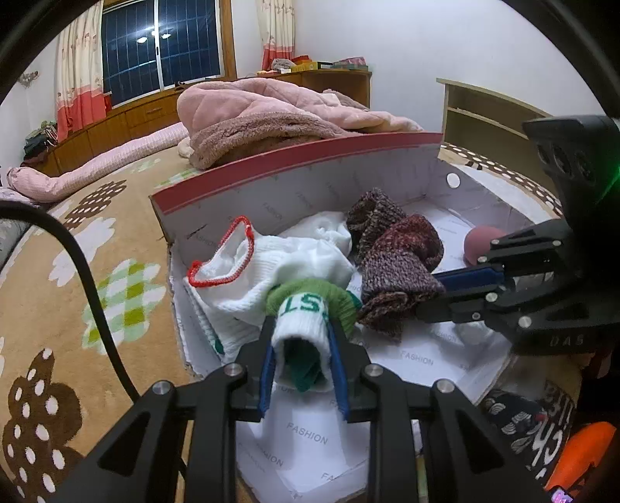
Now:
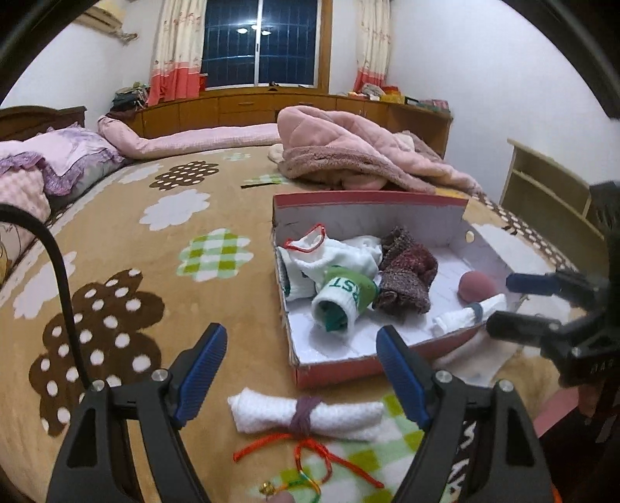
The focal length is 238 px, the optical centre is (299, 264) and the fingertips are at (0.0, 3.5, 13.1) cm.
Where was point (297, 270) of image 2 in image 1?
[224, 317]
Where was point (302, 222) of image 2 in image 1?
[212, 223]
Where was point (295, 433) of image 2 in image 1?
out of view
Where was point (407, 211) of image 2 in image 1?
[368, 163]
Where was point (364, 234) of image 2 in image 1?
[316, 211]
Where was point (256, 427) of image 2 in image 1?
out of view
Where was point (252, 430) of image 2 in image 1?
out of view
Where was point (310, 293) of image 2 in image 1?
[254, 339]
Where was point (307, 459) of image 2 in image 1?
out of view
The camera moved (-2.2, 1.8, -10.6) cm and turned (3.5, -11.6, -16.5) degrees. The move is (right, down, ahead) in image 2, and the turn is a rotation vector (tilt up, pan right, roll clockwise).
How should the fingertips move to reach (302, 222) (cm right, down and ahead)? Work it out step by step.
Match in image 1: (212, 223)
Lens distortion: too large to triangulate
Depth by eye ≈ 26.5 cm
Right of the camera = (x - centre x) * depth / focal length = (302 - 299) * 26.5 / 238 = 0.3 cm
Down from the camera = (y - centre y) * depth / focal length = (222 - 264) * 26.5 / 238 = -4.7 cm
Offset = (right, down, depth) - fingertips = (0.3, -4.7, 26.5) - (0.0, 3.5, 13.1) = (0.3, -8.2, 13.4) cm
Between the fingers? no
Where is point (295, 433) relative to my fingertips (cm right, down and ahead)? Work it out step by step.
Match in image 1: out of view, so can't triangulate
Depth by eye ≈ 12.9 cm
Right of the camera ≈ -0.2 cm
Down from the camera ≈ 11.2 cm
Offset = (right, down, depth) - fingertips = (-0.2, 11.2, 12.9) - (0.0, 3.5, 13.1) = (-0.2, 7.7, -0.2) cm
Between the fingers? no
